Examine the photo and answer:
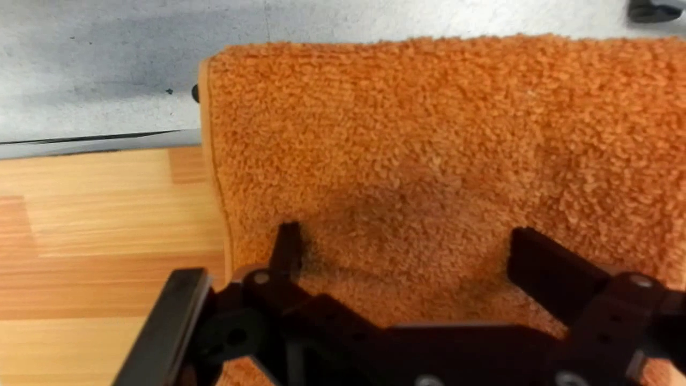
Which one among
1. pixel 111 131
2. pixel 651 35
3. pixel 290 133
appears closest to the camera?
pixel 290 133

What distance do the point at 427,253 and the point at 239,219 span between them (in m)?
0.07

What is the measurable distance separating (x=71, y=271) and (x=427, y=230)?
6.42 inches

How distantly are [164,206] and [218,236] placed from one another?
2.7cm

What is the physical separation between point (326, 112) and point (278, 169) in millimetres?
27

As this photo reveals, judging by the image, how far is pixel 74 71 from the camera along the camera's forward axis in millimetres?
746

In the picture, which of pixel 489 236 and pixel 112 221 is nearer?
pixel 489 236

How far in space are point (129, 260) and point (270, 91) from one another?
0.11 metres

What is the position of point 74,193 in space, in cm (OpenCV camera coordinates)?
(-11.9, 0.0, 17.5)

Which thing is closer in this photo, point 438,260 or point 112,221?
point 438,260

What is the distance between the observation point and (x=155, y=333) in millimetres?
87

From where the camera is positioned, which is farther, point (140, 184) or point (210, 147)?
point (140, 184)

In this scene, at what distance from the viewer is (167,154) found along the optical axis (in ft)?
0.56

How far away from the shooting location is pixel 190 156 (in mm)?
169

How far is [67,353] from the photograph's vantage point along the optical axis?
0.19 meters

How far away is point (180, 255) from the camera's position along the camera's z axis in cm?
17.7

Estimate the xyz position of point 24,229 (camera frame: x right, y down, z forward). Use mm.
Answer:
(-145, 17, 180)

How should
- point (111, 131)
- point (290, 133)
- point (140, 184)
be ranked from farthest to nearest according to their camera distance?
point (111, 131), point (140, 184), point (290, 133)

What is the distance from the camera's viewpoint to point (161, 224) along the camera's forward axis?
0.17m

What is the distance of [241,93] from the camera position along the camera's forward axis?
0.14m

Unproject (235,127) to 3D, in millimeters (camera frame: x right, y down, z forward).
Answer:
(-39, -23, 142)

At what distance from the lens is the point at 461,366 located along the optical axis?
79mm

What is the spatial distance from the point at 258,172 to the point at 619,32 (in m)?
0.77
